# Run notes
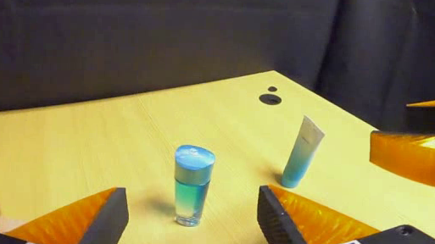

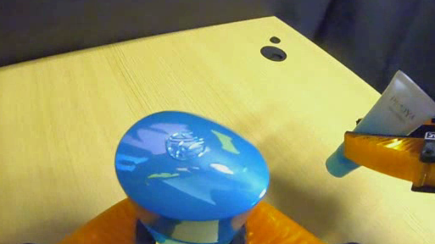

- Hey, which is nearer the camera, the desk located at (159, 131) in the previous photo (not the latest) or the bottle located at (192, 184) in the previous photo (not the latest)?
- The bottle.
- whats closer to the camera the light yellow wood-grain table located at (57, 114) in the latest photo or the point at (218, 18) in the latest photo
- The light yellow wood-grain table located at (57, 114) in the latest photo.
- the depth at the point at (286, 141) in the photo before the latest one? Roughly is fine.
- 528 mm.
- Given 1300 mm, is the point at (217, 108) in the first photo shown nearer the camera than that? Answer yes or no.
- Yes.
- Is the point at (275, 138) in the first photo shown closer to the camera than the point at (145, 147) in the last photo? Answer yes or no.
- No.
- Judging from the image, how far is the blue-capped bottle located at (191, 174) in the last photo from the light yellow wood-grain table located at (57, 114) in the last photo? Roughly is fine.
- 343 mm.
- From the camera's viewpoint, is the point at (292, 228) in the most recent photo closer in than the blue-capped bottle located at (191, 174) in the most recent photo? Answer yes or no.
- No.
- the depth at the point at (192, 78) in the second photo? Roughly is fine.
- 448 mm.
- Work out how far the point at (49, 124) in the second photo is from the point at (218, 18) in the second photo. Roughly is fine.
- 399 mm.
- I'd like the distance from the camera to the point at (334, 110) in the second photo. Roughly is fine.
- 457 mm.
